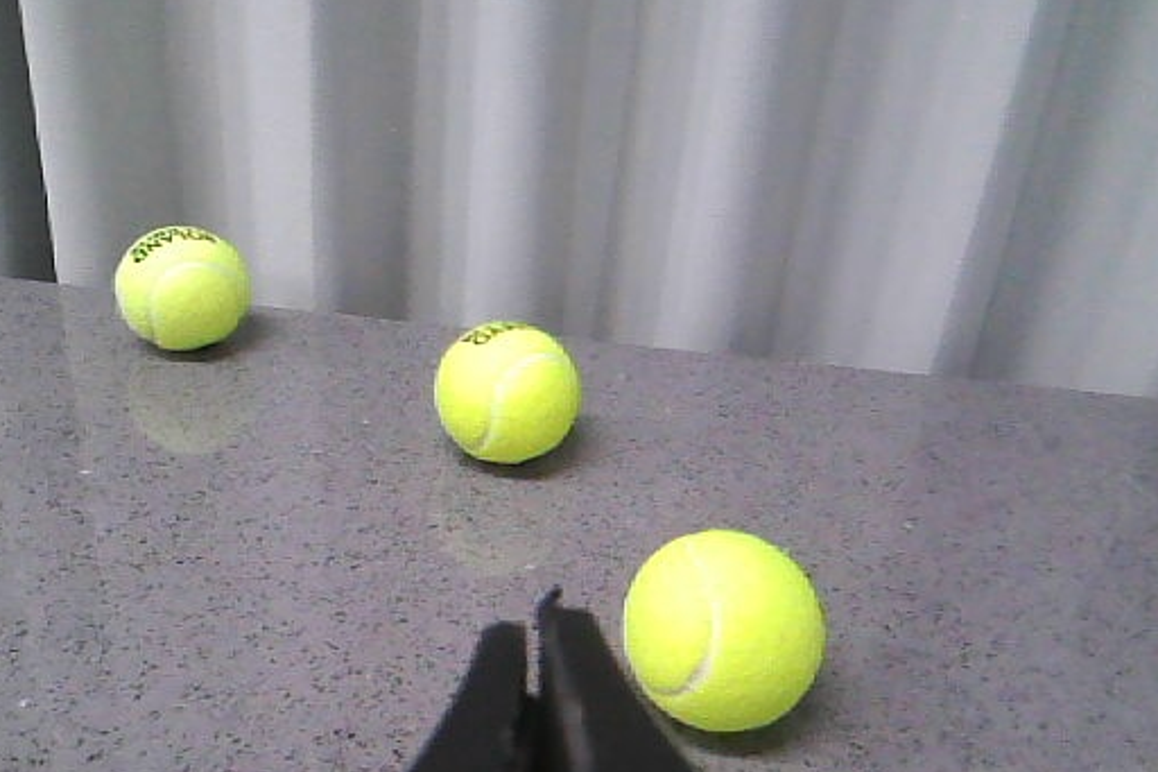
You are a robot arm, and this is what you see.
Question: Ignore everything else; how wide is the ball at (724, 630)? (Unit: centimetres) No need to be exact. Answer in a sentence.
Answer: From the image, the width of the ball at (724, 630) is estimated at 7cm.

